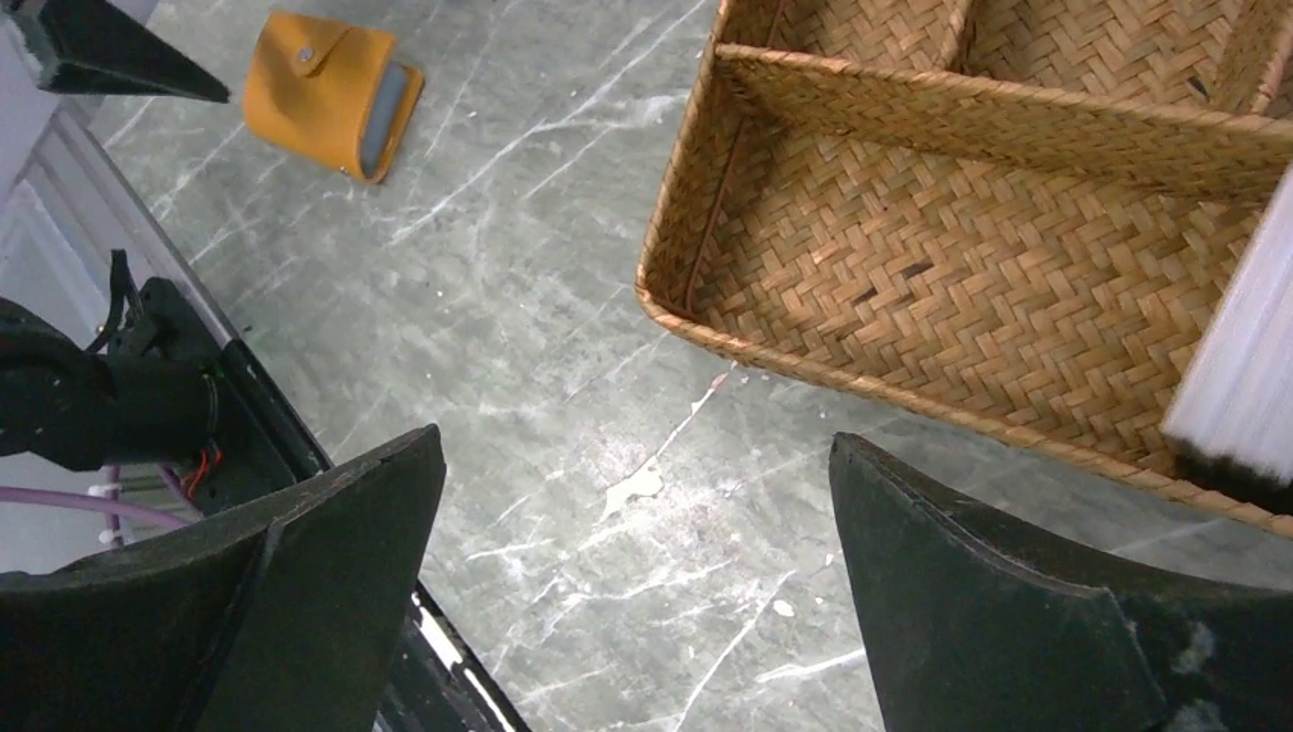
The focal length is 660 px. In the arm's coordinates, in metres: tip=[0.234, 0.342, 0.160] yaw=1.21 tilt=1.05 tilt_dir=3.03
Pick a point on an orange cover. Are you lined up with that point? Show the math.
Orange cover: pixel (320, 60)
Going straight down, the gripper lands at: (782, 447)
Offset right in the picture ≈ -0.242 m
Offset up in the picture ≈ 0.212 m
Picture right, in the arm's axes = (cos(yaw), sin(yaw)) = (cos(1.21), sin(1.21)) = (0.353, 0.936)
Picture up, in the arm's axes = (-sin(yaw), cos(yaw)) = (-0.936, 0.353)
Move = offset right × picture right + offset up × picture up = -0.242 × (0.353, 0.936) + 0.212 × (-0.936, 0.353) = (-0.284, -0.152) m
New position = tip + move = (0.234, 0.342) + (-0.284, -0.152) = (-0.050, 0.190) m
Distance to move = √((-0.284)² + (-0.152)²) = 0.322 m
Lined up (within 0.02 m)? 0.322 ≥ 0.02, so no
